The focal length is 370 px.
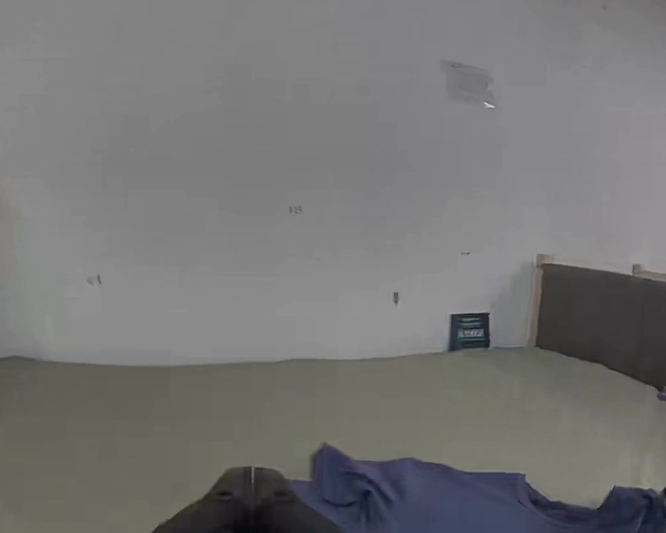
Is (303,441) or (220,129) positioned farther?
(220,129)

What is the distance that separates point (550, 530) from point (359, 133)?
114.2 cm

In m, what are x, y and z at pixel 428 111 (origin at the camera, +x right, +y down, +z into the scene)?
(0.350, -0.546, 1.240)

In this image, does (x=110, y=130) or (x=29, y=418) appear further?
(x=110, y=130)

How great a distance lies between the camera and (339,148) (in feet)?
3.835

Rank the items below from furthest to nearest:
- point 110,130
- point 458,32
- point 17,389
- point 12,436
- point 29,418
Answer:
point 458,32 → point 110,130 → point 17,389 → point 29,418 → point 12,436

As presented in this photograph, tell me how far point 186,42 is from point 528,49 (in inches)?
54.66

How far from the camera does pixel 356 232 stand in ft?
3.922

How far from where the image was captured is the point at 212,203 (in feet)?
3.539

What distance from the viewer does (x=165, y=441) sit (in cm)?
55.5

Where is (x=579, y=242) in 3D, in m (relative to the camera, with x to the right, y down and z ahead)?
(1.103, -0.136, 1.455)

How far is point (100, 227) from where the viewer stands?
0.991 metres

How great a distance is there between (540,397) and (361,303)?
622mm

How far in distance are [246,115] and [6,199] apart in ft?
2.805

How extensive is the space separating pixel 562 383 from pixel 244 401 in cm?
84.5

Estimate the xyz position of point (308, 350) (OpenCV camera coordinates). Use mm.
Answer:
(-75, 268, 1172)

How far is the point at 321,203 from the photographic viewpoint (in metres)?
1.162

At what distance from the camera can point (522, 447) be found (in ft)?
1.942

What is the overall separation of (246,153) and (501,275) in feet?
3.299

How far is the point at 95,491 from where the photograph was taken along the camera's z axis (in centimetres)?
37.6

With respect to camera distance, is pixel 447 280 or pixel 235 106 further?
pixel 447 280

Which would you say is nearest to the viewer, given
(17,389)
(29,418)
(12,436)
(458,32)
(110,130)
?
(12,436)

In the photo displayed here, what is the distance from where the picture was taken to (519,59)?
134.1 centimetres
